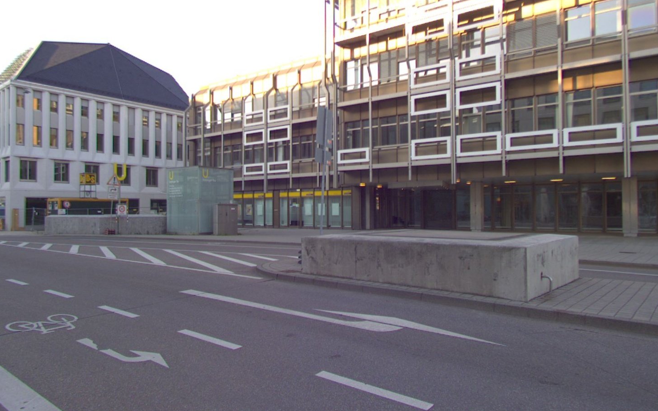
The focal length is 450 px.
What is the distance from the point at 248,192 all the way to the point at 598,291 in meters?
32.4

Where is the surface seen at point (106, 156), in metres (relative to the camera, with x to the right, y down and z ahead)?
(-23.04, -4.95, 45.07)

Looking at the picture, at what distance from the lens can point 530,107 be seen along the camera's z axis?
24.2 m

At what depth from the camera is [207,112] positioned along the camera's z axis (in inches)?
1618

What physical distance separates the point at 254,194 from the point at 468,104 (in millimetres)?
19198

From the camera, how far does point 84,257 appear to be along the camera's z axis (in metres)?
12.8

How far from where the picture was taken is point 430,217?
3766 centimetres

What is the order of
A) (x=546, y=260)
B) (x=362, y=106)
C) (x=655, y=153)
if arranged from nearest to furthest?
(x=546, y=260) < (x=655, y=153) < (x=362, y=106)

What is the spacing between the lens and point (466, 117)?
26190 millimetres

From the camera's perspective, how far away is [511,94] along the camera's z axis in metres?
24.5

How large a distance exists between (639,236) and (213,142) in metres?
31.4

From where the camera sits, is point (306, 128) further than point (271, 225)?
No

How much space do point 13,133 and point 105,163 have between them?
8.75 m

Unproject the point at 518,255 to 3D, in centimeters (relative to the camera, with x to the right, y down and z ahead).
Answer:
(248, 64, 622)

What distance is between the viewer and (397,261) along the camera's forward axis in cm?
728

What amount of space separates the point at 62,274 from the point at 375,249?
6870 millimetres

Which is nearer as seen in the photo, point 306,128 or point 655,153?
point 655,153

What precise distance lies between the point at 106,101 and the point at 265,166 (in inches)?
854

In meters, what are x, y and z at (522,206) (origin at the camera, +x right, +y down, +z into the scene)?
(16.76, 0.09, 41.07)

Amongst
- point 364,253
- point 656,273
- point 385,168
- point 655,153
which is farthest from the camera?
point 385,168

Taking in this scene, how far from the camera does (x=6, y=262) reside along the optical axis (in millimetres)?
11681

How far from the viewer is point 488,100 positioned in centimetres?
2509

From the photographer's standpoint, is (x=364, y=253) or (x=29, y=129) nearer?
(x=364, y=253)
